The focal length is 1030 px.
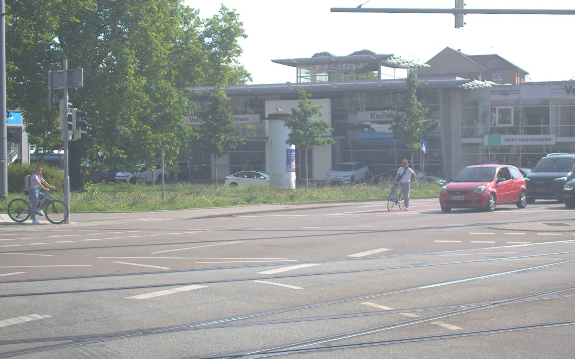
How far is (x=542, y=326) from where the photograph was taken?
9.38 meters

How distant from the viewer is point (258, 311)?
34.1ft

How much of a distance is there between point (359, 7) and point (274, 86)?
47.5 metres

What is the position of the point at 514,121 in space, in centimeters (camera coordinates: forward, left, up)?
(7531, -1676, 395)

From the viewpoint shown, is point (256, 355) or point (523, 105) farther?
point (523, 105)

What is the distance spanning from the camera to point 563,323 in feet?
31.4

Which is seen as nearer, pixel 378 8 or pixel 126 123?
pixel 378 8

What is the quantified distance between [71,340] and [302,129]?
3784 centimetres

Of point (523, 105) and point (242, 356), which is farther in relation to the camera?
point (523, 105)

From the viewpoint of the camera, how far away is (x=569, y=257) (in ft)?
52.7

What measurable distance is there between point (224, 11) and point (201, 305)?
47.8 meters

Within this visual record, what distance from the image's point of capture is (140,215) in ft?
100.0

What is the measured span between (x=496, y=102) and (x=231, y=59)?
89.7 ft

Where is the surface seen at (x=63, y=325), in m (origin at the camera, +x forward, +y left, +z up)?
(9.34, 2.02, -1.36)

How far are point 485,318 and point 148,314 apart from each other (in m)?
3.26

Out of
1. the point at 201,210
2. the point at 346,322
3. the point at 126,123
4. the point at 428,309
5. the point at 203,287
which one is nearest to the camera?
the point at 346,322

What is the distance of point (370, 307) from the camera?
10.6 metres

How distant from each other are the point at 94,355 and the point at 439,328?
3.27 m

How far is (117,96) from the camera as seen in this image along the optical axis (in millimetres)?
50011

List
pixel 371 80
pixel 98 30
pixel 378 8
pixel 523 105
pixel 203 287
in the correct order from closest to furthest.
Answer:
pixel 203 287 < pixel 378 8 < pixel 98 30 < pixel 371 80 < pixel 523 105

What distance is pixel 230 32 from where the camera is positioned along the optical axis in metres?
55.6

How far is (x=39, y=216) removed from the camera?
2892 cm

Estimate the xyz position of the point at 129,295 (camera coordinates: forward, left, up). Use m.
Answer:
(11.52, 1.75, -1.33)
